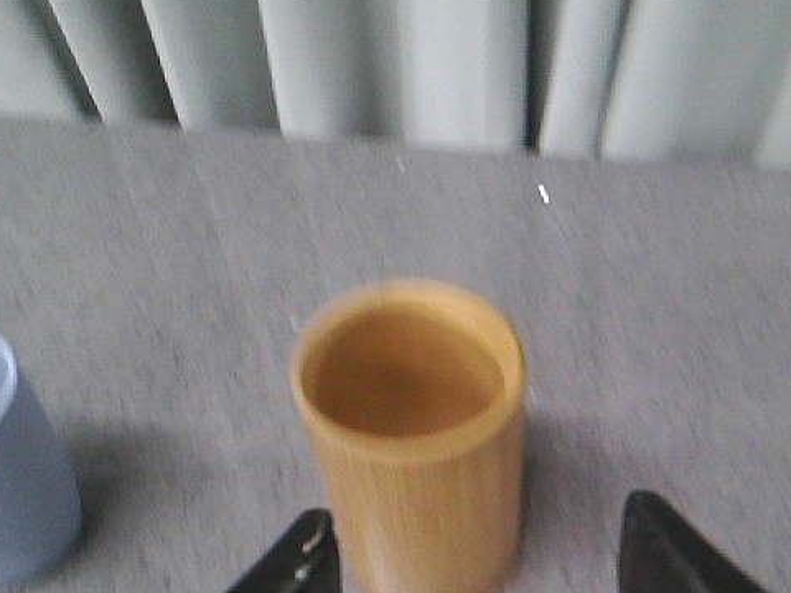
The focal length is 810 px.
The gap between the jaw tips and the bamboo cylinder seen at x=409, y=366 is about 21.3cm.
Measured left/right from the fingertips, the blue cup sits 18.2cm left.
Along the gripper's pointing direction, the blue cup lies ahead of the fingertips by 17.7cm.
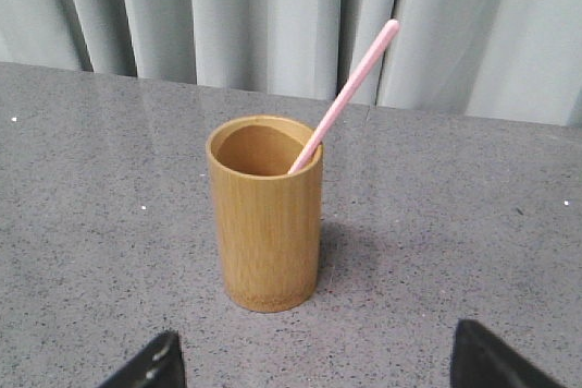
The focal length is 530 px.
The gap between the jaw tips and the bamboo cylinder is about 23.3cm.
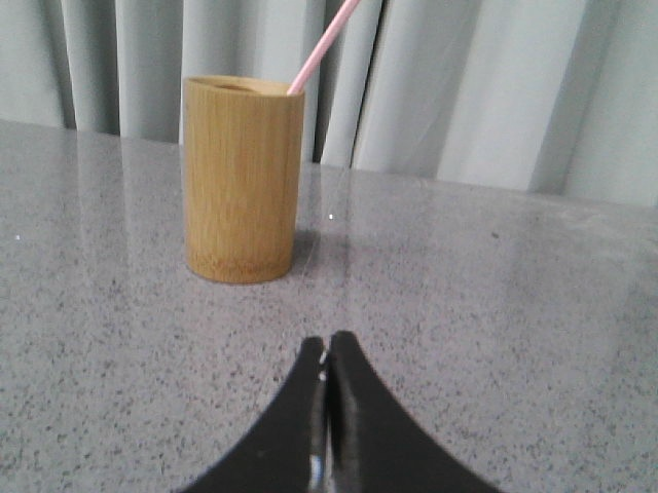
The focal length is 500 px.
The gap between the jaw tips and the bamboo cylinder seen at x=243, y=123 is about 21.8cm.
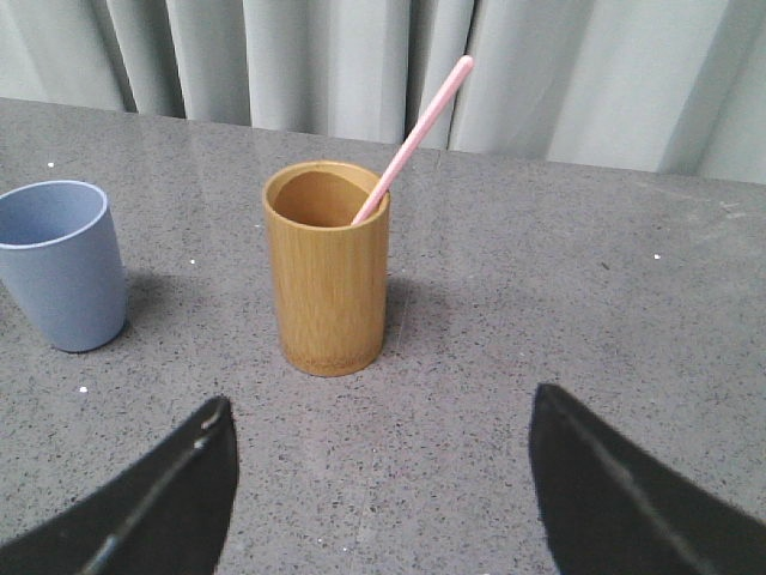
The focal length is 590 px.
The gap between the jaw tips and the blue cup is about 32.3cm.
